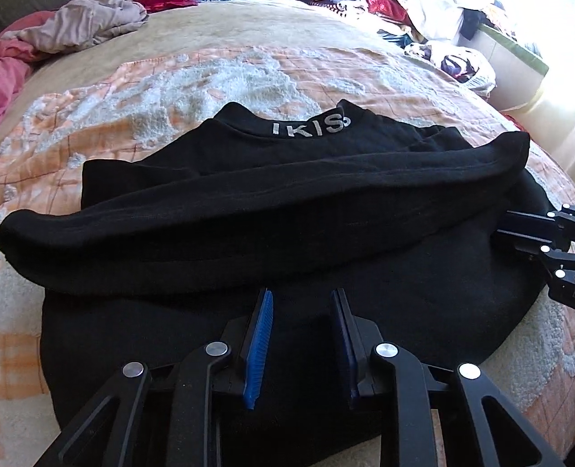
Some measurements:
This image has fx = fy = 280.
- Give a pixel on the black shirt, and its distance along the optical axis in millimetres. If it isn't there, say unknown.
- (282, 197), 135 mm
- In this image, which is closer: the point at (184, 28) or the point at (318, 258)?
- The point at (318, 258).
